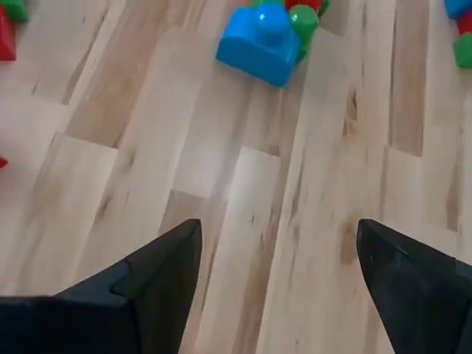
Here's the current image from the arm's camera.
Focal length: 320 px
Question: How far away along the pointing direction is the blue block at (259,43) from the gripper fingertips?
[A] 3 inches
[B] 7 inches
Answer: [B]

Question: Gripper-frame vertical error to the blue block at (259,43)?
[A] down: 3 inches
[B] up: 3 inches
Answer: [B]

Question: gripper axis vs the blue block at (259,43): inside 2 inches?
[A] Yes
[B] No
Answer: [B]

